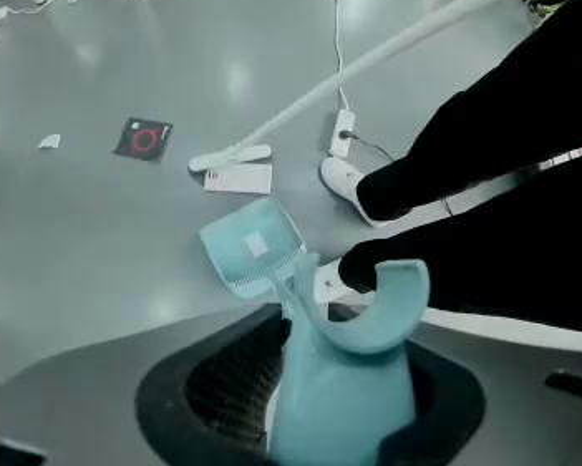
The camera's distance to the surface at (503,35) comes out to 113.0 centimeters.
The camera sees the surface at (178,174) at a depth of 74.8 centimeters.
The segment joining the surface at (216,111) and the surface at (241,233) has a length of 43.7 centimeters.
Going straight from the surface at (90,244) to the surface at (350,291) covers 82.1 centimeters.
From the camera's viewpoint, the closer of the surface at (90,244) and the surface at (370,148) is the surface at (90,244).
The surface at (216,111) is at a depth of 78.9 centimeters.
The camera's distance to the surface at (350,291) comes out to 75.2 centimeters.
